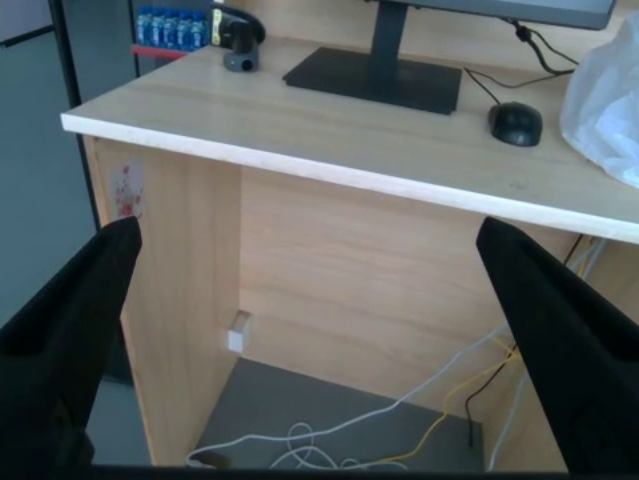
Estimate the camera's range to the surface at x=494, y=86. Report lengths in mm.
About 691 mm.
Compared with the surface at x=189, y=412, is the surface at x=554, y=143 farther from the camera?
Nope.
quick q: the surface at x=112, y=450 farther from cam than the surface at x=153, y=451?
Yep.
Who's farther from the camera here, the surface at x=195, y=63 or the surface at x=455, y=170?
Farther: the surface at x=195, y=63
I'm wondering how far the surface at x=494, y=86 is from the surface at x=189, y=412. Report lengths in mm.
Just about 941 mm.
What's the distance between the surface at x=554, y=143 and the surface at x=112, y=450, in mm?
That's roughly 1229 mm.
